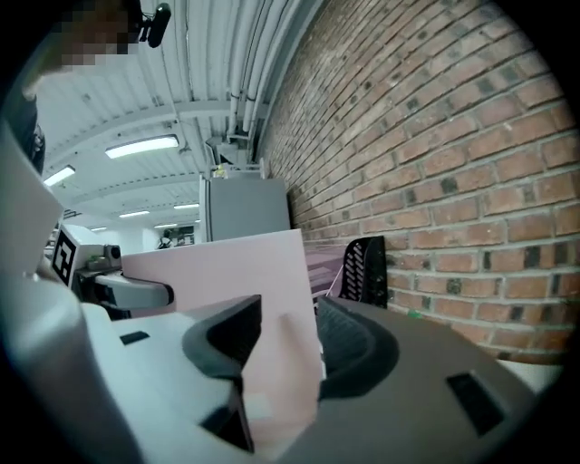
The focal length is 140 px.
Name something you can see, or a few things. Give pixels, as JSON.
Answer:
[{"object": "brick wall", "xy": [453, 135]}]

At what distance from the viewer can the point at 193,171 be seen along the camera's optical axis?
104.02 inches

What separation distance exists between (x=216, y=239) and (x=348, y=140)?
2.615ft

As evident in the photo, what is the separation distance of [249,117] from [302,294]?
5.863 ft

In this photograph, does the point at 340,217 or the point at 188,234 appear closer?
the point at 340,217

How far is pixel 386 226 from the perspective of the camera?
368 mm

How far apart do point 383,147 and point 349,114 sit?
0.716ft

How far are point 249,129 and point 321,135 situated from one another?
51.75 inches

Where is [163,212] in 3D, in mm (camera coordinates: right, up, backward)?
(-3534, 503, -3033)

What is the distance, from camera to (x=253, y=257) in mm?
147

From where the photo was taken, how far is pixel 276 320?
136mm

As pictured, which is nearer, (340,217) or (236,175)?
(340,217)

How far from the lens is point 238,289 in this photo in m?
0.137

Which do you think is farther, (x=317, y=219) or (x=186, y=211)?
(x=186, y=211)

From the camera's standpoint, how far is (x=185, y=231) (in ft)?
11.642

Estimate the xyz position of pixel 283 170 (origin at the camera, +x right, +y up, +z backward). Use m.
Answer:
(-0.050, 0.499, -1.089)

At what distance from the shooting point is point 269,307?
13.8 cm

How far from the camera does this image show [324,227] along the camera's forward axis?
2.184ft
